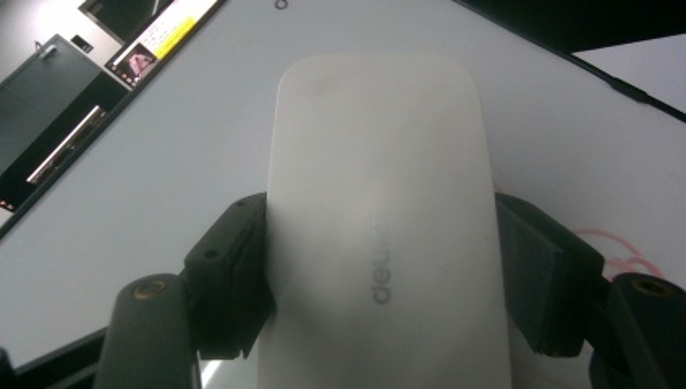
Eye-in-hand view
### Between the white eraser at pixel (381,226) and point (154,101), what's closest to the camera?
The white eraser at pixel (381,226)

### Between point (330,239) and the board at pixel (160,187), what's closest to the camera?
Point (330,239)

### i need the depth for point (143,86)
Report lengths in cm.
About 13.8 cm

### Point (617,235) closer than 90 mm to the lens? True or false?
False

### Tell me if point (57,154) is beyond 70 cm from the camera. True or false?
True

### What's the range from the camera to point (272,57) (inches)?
About 5.6 in

